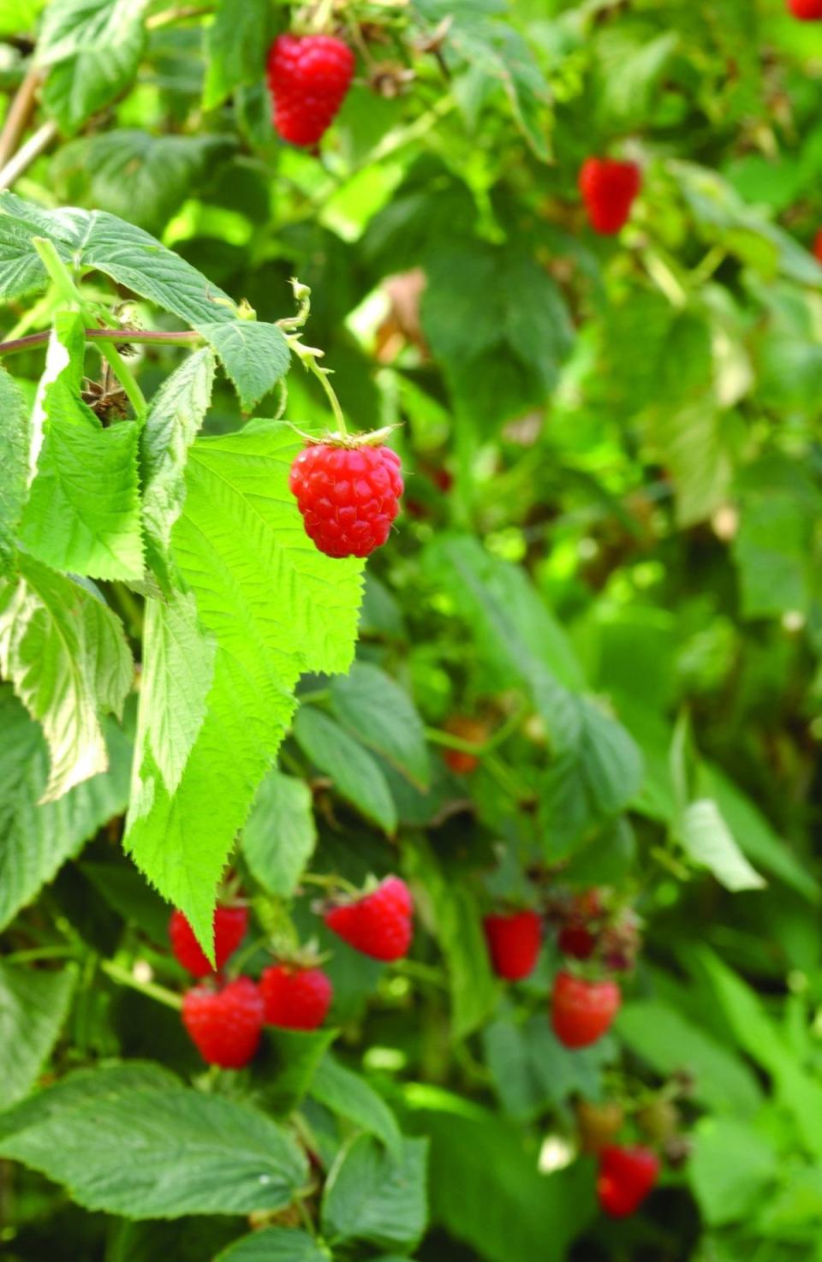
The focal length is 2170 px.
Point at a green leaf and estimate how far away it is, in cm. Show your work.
Position in the image: (250, 660)
Endpoints: (201, 940), (284, 425)
Size in pixels = sqrt((284 - 201)^2 + (940 - 425)^2) = 522 px
True size: about 9.8 cm
Distance from the camera = focal length * true size / size in pixels = 2170 * 9.8 / 522 = 40.7 cm
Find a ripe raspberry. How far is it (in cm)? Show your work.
Position in the image: (348, 497)
Endpoints: (330, 443), (366, 556)
Size in pixels = sqrt((366 - 330)^2 + (556 - 443)^2) = 119 px
True size: about 2.1 cm
Distance from the camera = focal length * true size / size in pixels = 2170 * 2.1 / 119 = 38.3 cm
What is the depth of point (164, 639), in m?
0.39
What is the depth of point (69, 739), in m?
0.43
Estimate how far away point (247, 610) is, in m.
0.41
